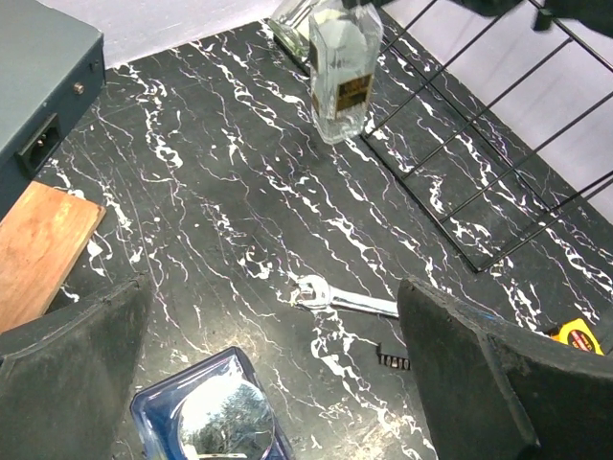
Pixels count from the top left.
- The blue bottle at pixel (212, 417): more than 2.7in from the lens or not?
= Yes.
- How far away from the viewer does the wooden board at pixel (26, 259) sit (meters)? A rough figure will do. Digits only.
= 0.43
